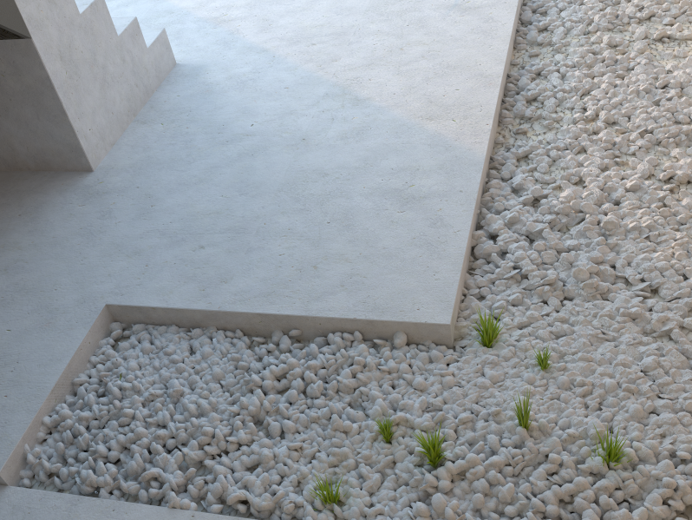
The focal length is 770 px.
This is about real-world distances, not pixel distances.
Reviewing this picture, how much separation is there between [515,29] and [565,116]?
79 cm

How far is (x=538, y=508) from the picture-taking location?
72.4 inches

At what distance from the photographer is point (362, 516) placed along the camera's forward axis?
6.42 ft

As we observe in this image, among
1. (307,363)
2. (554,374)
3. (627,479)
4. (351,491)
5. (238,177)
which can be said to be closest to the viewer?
(627,479)

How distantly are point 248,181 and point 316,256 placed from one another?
1.94 ft

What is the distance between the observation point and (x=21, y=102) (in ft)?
10.5

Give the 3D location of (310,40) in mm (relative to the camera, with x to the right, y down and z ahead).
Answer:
(-173, -1076, 3970)

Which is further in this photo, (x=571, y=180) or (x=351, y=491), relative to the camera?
(x=571, y=180)

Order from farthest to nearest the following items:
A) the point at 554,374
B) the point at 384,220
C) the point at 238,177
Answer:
the point at 238,177 → the point at 384,220 → the point at 554,374

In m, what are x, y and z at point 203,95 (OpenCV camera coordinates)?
(-0.67, -0.76, 3.71)

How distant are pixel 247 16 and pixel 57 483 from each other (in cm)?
291

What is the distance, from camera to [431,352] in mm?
2355

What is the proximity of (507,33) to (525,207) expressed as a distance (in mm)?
1236

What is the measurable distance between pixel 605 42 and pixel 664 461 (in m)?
2.35

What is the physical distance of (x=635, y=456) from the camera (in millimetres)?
1910

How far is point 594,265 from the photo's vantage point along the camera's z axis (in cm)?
248

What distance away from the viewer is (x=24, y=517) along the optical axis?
6.81 ft

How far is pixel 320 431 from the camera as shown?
2.16 metres

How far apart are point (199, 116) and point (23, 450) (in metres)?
1.81

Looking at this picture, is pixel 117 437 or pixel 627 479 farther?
pixel 117 437

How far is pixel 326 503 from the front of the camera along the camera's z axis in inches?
78.5

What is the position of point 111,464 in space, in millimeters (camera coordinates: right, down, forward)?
(-684, 593, 2178)

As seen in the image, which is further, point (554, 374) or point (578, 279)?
point (578, 279)
